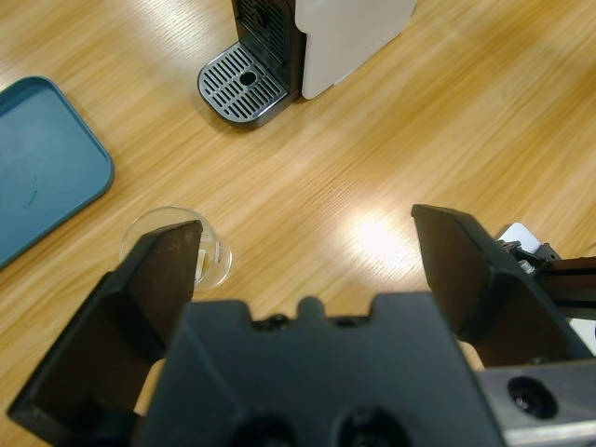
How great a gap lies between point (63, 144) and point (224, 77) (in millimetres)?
191

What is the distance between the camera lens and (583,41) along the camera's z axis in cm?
39.0

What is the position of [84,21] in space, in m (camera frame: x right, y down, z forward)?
(-0.267, -0.267, 0.322)

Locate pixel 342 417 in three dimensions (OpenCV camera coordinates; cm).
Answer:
(0.6, 2.6, 4.0)

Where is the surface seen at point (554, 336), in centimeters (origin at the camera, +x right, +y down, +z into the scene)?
(5.5, 2.1, 6.0)

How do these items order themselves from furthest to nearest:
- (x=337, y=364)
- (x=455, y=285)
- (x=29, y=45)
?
(x=29, y=45) > (x=455, y=285) > (x=337, y=364)

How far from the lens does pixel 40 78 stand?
297mm

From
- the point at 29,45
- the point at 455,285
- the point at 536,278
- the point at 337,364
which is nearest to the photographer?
the point at 337,364

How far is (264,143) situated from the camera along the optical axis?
0.321m

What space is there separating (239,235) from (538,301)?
0.271 metres

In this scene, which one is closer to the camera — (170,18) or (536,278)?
(536,278)

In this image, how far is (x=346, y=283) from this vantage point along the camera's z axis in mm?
304

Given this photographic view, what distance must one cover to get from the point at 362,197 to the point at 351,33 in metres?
0.165

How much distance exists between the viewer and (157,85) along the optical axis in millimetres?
319

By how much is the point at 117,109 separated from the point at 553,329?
404mm

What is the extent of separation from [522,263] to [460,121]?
0.613ft

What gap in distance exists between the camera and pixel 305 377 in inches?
1.76

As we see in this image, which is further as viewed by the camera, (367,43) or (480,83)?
(480,83)

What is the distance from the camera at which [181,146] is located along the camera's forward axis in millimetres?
312

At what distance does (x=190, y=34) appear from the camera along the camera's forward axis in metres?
0.332

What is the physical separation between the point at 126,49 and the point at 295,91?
210mm

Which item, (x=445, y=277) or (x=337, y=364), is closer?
(x=337, y=364)

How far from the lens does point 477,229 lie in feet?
0.283
